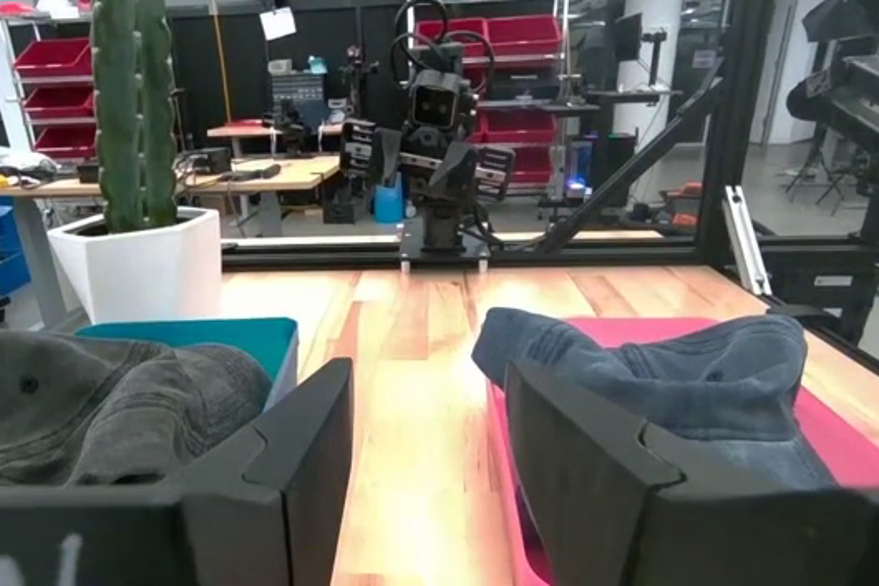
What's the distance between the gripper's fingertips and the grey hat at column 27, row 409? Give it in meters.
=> 0.270 meters
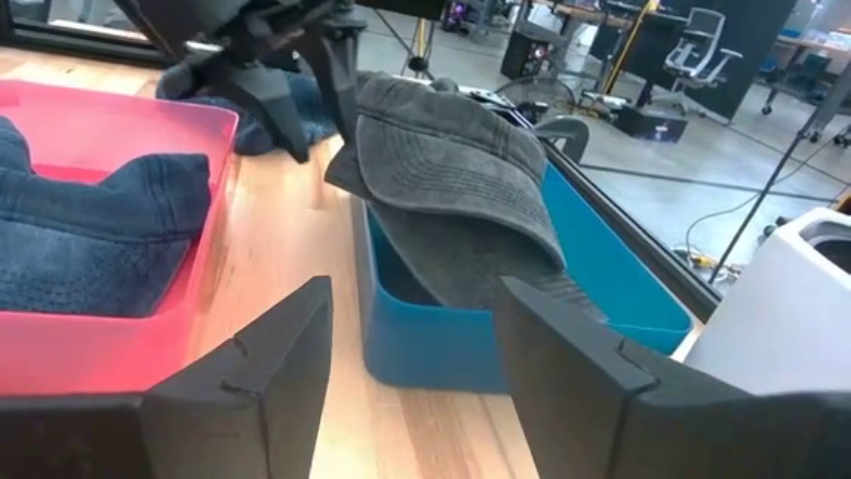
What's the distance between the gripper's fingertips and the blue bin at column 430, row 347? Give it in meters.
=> 0.158 meters
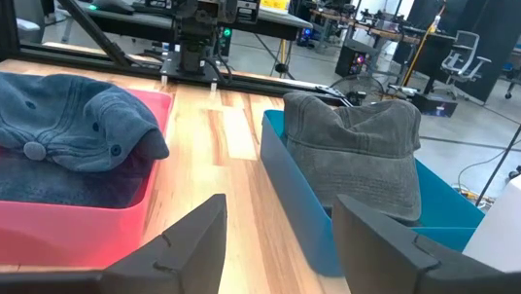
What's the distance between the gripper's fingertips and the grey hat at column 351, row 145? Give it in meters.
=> 0.259 meters
